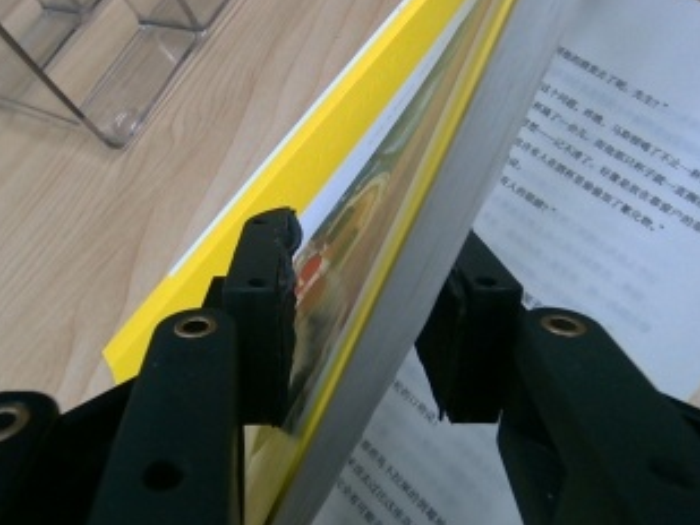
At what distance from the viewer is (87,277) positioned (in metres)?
0.210

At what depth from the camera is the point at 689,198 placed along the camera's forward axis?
6.65 inches

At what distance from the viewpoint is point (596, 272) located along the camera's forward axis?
0.164m

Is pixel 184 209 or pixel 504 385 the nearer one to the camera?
pixel 504 385

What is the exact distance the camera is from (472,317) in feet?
0.257

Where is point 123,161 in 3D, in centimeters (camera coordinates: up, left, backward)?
(5.0, 11.2, -23.6)

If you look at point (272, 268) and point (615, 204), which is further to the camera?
point (615, 204)

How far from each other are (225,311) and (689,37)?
20.9 cm

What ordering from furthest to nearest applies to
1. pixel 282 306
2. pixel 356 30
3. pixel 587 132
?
pixel 356 30 → pixel 587 132 → pixel 282 306

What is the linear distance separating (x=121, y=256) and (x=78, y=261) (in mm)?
23

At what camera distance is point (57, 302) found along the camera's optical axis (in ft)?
0.682

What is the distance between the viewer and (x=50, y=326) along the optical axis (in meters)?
0.203

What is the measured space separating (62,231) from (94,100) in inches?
3.25

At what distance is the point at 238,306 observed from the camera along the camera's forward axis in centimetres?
7.9

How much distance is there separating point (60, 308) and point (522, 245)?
0.624 ft

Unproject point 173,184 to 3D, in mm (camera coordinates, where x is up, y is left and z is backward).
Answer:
(36, 82, -222)

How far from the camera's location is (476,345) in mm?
80

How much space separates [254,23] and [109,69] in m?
0.088

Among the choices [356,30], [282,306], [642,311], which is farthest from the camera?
[356,30]

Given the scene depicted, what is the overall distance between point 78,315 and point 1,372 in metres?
0.040

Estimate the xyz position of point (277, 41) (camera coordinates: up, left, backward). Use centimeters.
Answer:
(11.3, 3.7, -24.8)

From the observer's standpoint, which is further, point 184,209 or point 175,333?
point 184,209

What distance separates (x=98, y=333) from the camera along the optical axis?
0.196 meters
